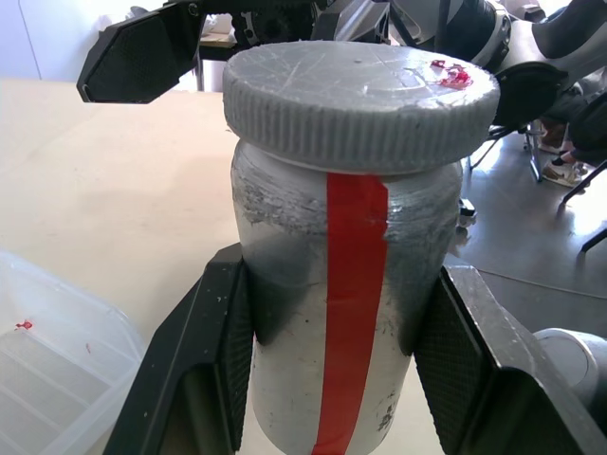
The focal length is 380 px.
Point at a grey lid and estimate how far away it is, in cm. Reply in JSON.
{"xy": [351, 132], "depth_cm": 5.4}
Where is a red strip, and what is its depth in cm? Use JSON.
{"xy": [357, 198], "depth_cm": 5.8}
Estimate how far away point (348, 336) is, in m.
0.071
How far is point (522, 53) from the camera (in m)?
0.284
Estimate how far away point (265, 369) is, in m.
0.087
